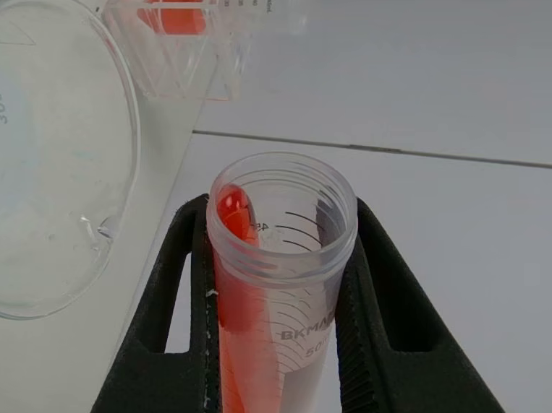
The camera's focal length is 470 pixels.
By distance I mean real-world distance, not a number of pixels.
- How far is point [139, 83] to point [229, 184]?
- Approx. 25.7 cm.
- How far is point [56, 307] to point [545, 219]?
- Approx. 36.3 cm.
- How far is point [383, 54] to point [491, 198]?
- Approx. 18.2 cm.
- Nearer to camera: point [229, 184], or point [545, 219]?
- Point [229, 184].
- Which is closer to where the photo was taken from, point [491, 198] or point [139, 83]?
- Point [139, 83].
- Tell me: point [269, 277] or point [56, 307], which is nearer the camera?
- Point [269, 277].
